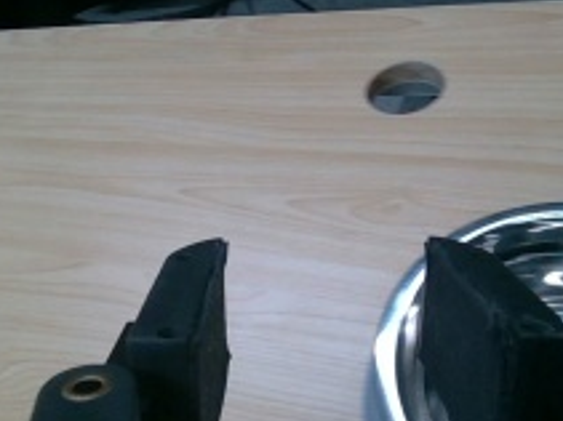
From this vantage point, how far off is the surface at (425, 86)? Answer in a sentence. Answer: Seen from the camera, the surface at (425, 86) lies at a depth of 15.1 inches.
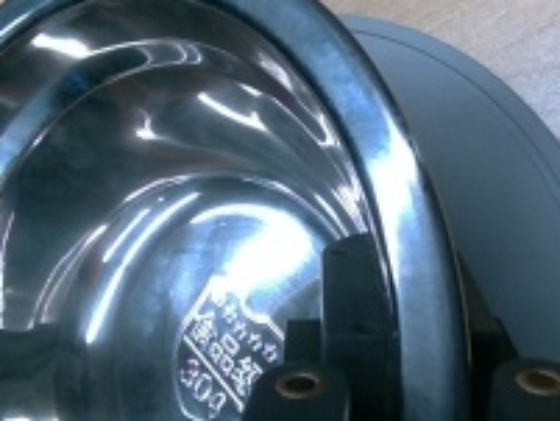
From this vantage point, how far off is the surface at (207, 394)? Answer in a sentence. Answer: Seen from the camera, the surface at (207, 394) lies at a depth of 5.4 inches.
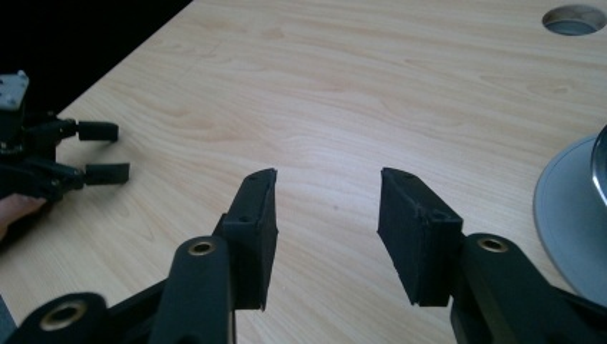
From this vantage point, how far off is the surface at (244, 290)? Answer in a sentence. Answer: Seen from the camera, the surface at (244, 290) lies at a depth of 3.0 inches.
